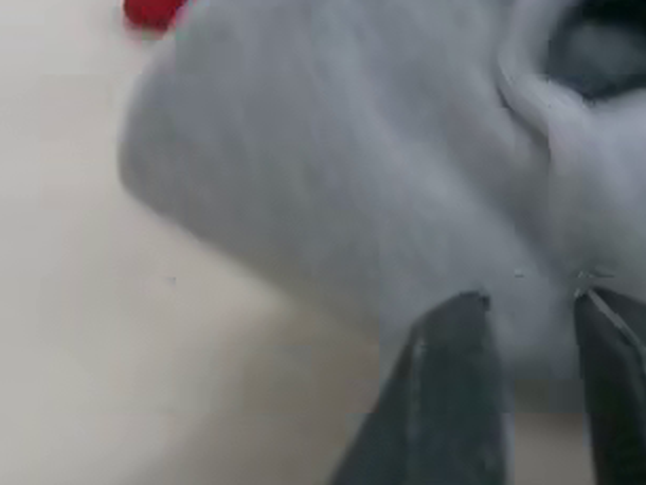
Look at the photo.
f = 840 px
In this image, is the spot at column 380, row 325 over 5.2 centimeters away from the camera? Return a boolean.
true

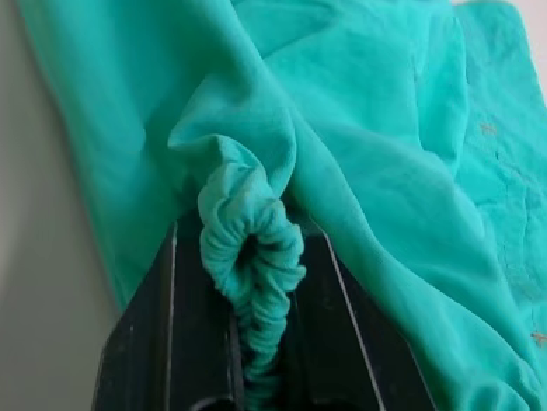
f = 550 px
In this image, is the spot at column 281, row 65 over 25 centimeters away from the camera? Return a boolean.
false

